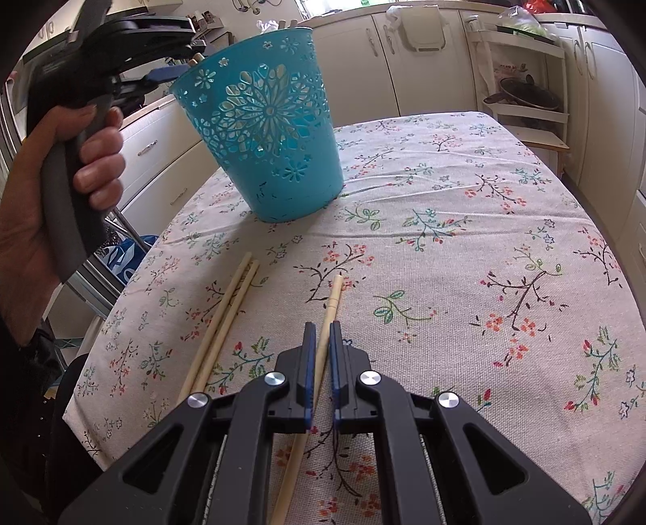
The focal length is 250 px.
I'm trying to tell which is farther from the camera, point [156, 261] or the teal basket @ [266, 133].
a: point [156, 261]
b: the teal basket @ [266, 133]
a
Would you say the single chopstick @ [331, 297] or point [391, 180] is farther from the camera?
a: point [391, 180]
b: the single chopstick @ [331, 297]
a
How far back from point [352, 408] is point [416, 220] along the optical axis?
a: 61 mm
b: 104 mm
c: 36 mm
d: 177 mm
b
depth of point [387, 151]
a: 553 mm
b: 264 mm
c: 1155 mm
b
